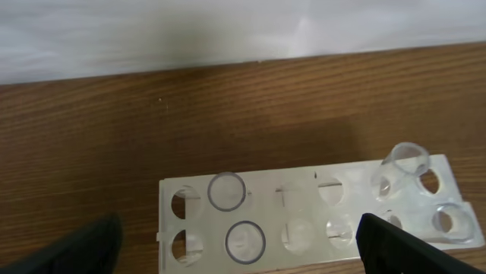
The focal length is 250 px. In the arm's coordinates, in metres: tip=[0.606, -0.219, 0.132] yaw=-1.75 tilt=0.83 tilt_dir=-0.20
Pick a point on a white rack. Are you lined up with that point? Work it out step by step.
White rack: at (285, 193)
Going straight down, the gripper lands at: (236, 229)
Offset right in the image ≈ 0.028 m
Offset up in the image ≈ 0.021 m
Image right, in the arm's axes = (cos(yaw), sin(yaw)) = (cos(-1.75), sin(-1.75)) = (-0.178, -0.984)
Image up, in the arm's axes = (-sin(yaw), cos(yaw)) = (0.984, -0.178)
Move = offset right × image right + offset up × image up = 0.028 × (-0.178, -0.984) + 0.021 × (0.984, -0.178) = (0.016, -0.031) m
Goal = tip + move = (0.606, -0.219) + (0.016, -0.031) = (0.622, -0.250) m
Length of the move = √(0.016² + (-0.031)²) = 0.035 m
Lined up (within 0.02 m)? 0.035 ≥ 0.02, so no
